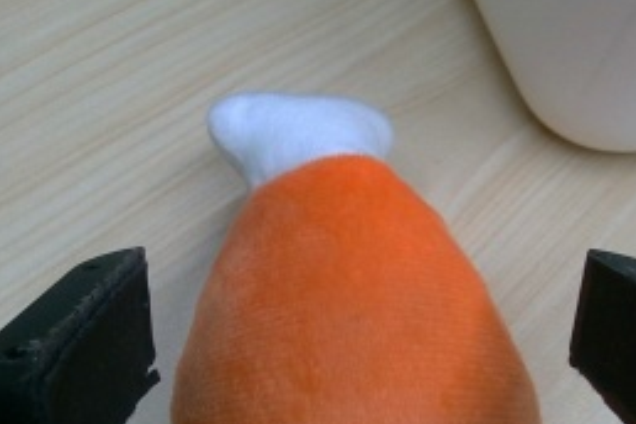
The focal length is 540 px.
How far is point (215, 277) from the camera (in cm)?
11.7
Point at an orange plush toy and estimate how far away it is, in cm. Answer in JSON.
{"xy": [356, 422], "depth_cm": 9.0}
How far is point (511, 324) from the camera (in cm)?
15.4
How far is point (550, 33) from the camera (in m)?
0.159
